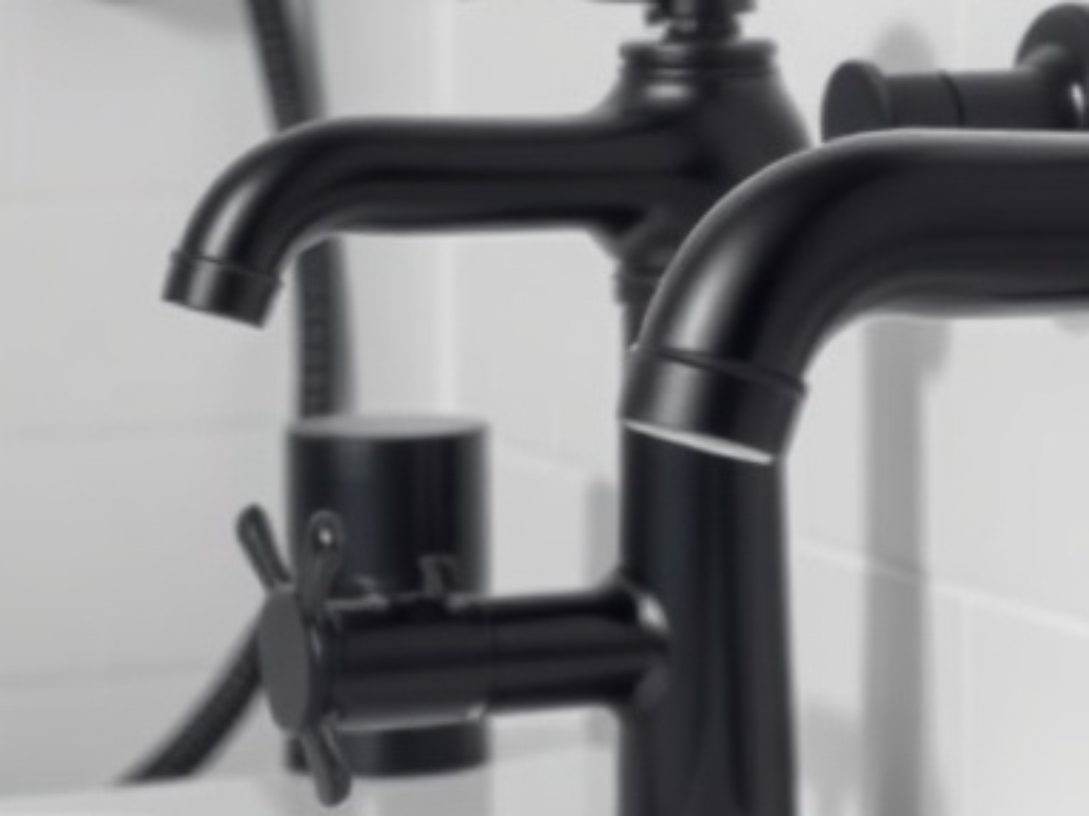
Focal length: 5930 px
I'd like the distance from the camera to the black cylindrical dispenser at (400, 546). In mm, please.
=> I'd say 1637 millimeters.
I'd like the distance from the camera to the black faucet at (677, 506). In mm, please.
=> I'd say 1471 millimeters.
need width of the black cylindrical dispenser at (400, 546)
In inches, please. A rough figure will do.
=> The black cylindrical dispenser at (400, 546): about 2 inches.
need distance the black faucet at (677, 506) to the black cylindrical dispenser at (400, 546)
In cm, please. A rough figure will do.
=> Roughly 19 centimeters in a straight line.
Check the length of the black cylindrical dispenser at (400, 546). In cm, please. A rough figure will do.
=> Around 10 centimeters long.
